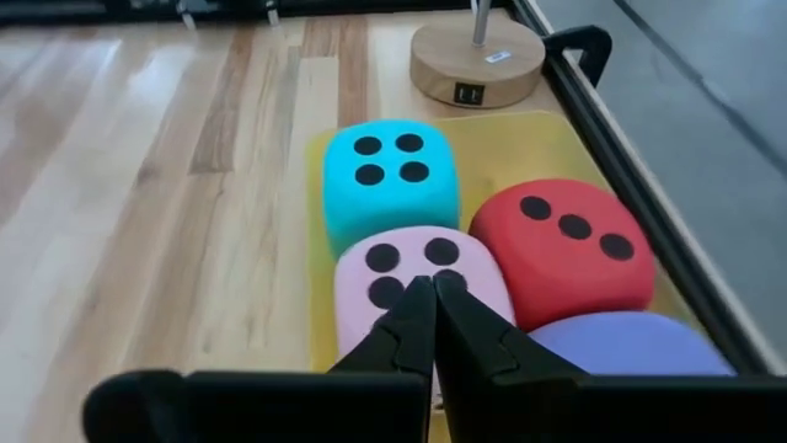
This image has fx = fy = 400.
Which side of the red die located at (556, 228) do I put my fingers on to slide it farther from the gripper, right or left, in the camera view? -> left
Would sliding the cyan die located at (389, 172) a little rightward in the image bring it nearer to the red die located at (556, 228)? -> yes
Sweeping your eyes across from the left edge, would the yellow tray located at (514, 148) be seen after or before the midpoint? -> after
